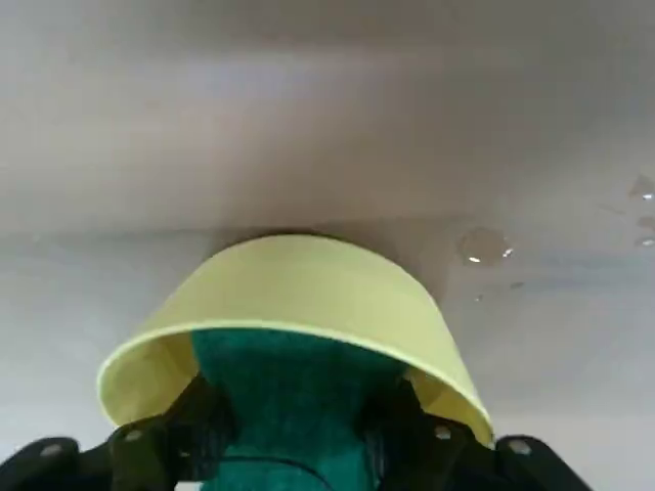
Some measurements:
Estimate how far the green sponge near (292, 394) lies from the yellow bowl near (307, 282) in the physical scene. (Unit: metres) No need to be exact. -> It's about 0.04 meters.
What's the distance from my viewpoint to the green sponge near (292, 394)? (Unit: metres) No need to be exact. -> Depth: 0.12 meters.
If I'm looking through this camera, how far away is the yellow bowl near (307, 282)? (Unit: metres) No need to be exact. -> It's about 0.10 meters away.
Which object lies further away from the lens, pixel (550, 346) or pixel (599, 177)? -> Probably pixel (550, 346).
